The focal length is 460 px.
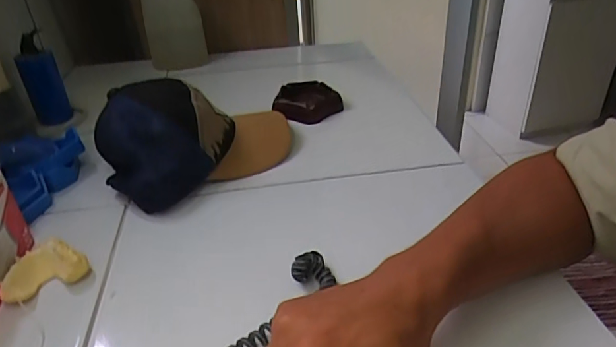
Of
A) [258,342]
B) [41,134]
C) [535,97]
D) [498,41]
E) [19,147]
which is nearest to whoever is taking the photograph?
[258,342]

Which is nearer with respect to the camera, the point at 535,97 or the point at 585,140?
the point at 585,140

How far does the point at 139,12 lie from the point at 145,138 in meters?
0.483

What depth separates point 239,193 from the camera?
20.98 inches

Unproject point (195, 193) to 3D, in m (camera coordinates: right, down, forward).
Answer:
(-0.127, 0.023, 0.523)

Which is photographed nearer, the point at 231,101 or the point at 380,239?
the point at 380,239

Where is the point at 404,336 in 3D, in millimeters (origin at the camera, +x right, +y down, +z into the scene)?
(55, 93, 264)

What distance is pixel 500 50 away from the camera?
2.407m

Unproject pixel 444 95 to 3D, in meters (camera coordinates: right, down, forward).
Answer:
(0.411, -0.233, 1.391)

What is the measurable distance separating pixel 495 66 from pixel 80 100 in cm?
214.5

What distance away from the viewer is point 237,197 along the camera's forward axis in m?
0.533

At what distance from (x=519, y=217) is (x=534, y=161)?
8.7cm

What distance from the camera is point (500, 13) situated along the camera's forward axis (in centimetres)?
232.2

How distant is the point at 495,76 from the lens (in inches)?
96.93

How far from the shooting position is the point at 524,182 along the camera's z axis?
406 millimetres

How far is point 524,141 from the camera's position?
219.2 cm

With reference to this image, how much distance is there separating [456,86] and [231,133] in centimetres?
99.4

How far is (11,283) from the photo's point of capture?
1.323 feet

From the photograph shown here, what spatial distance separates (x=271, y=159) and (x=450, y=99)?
98.5 centimetres

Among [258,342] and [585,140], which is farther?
[585,140]

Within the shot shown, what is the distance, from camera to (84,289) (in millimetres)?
419

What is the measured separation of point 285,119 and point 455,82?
0.880m

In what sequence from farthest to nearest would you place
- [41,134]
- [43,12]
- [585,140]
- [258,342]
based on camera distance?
[43,12]
[41,134]
[585,140]
[258,342]
